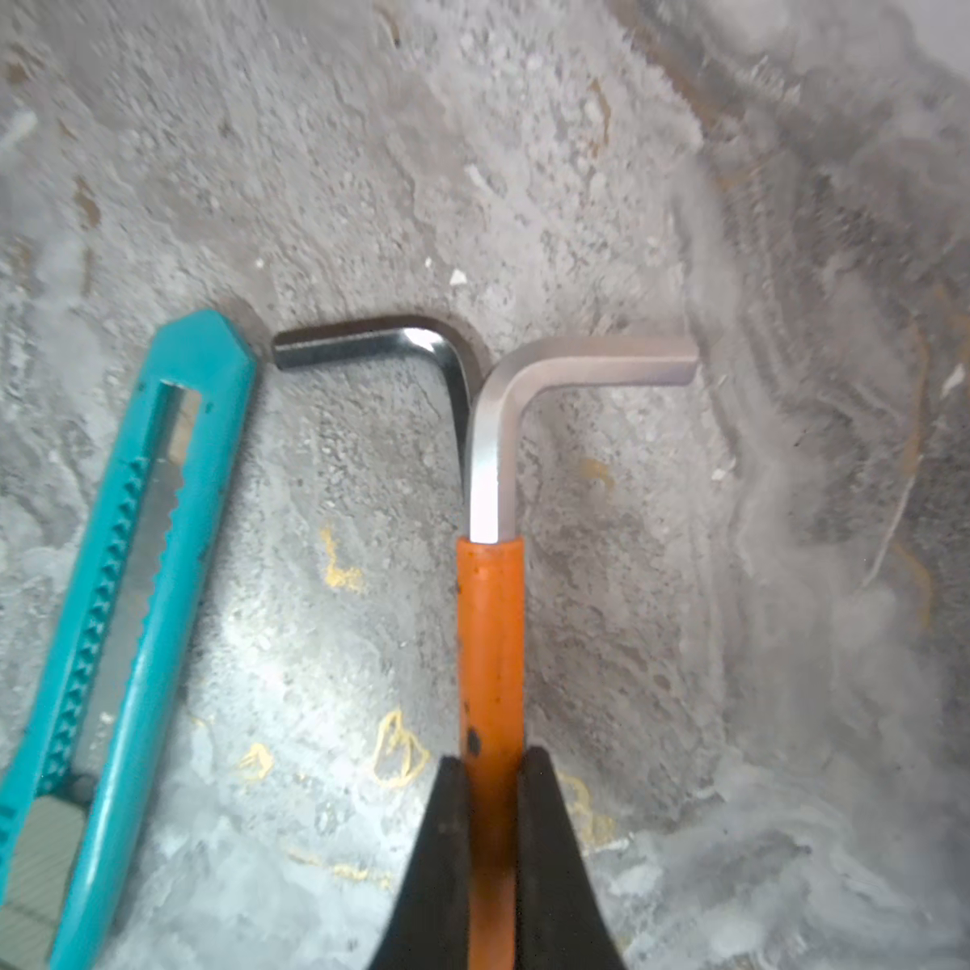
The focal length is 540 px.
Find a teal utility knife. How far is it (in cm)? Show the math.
Location: (49, 857)
Endpoints: (55, 631), (179, 673)
Size in the image = √((179 − 55)² + (673 − 631)²) = 131 px
Physical size ≈ 2.8 cm
Depth = focal length × physical size ÷ size in the image = 540 × 2.8 ÷ 131 = 11.5 cm
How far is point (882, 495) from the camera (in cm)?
12.0
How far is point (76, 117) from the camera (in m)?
0.13
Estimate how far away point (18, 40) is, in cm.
12.8
